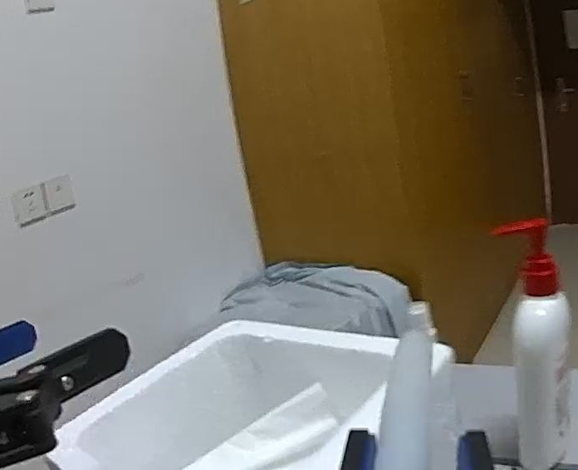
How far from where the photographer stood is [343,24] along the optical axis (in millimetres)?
1407

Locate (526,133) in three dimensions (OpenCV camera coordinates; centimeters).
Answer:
(145.5, -68.7, 293.5)

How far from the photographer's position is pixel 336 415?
0.30 metres

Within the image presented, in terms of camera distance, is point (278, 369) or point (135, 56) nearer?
point (278, 369)

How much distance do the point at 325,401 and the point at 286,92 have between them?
139.2 cm

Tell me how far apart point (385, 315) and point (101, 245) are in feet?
2.68

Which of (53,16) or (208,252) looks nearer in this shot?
(53,16)

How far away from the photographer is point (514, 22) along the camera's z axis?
2805mm

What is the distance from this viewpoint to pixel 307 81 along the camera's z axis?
5.009ft

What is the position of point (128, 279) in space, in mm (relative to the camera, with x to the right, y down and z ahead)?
(-451, 108, 1369)

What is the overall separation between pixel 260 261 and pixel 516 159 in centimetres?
167.5

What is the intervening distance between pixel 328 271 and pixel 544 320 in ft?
4.34

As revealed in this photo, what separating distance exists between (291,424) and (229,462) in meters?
0.05

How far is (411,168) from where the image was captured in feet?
4.89

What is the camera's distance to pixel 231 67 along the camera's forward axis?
168.2 centimetres

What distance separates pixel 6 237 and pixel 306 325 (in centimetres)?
81.5

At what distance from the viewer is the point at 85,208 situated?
4.165 ft

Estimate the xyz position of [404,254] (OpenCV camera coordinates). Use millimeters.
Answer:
(347, 57, 1504)

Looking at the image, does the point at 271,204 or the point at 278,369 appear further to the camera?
the point at 271,204

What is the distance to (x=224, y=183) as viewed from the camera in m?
1.69

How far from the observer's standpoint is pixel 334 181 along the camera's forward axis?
157.4 cm

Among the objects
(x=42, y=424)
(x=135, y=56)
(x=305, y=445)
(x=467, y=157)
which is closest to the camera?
(x=42, y=424)

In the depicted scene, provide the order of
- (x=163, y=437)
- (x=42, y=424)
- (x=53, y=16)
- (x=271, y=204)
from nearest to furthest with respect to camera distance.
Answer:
(x=42, y=424)
(x=163, y=437)
(x=53, y=16)
(x=271, y=204)
